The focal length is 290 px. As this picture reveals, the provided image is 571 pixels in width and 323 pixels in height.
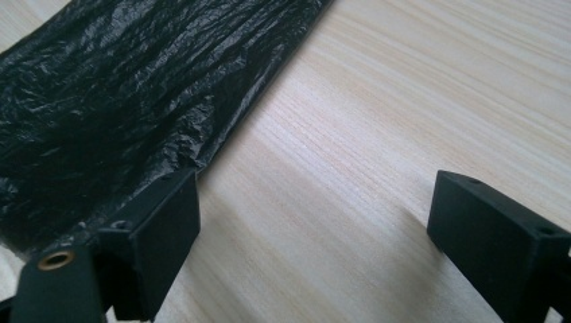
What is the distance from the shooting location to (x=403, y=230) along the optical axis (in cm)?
11.2

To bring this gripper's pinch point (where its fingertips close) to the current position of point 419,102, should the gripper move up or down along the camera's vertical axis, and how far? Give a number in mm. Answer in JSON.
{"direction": "up", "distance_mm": 33}

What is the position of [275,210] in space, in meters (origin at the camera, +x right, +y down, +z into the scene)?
(-0.004, 0.020, 0.117)

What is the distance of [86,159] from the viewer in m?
0.120

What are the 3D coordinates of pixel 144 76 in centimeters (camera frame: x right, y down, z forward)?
(-6.6, -4.0, 13.7)

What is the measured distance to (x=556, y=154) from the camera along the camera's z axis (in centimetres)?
11.8

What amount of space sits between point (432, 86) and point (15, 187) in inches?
7.15

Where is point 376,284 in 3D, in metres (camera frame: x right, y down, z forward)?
(0.033, 0.045, 0.105)

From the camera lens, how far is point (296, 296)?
10.5cm

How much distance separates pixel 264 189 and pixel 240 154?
0.019m

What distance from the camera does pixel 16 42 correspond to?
14.7cm

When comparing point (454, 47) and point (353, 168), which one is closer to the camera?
point (353, 168)

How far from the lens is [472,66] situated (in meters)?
0.142

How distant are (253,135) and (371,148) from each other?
51mm

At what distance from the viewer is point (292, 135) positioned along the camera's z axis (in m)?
0.129

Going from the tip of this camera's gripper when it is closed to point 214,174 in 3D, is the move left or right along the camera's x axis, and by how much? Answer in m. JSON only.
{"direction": "left", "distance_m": 0.038}

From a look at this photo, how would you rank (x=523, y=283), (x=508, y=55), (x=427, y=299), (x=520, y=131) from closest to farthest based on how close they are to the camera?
1. (x=523, y=283)
2. (x=427, y=299)
3. (x=520, y=131)
4. (x=508, y=55)

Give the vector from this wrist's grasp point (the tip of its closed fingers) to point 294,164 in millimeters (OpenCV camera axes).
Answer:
(-5, -5, 11)

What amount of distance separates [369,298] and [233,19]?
0.483ft

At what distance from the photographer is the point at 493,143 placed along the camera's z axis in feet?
0.395

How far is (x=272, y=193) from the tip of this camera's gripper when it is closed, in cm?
1.7

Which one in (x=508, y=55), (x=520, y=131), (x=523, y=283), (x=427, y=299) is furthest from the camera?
(x=508, y=55)

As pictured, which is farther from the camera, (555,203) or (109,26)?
(109,26)

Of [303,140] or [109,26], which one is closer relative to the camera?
[303,140]

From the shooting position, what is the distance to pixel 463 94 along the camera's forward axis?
5.25 inches

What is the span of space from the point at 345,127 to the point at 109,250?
100mm

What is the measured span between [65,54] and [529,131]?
0.217 metres
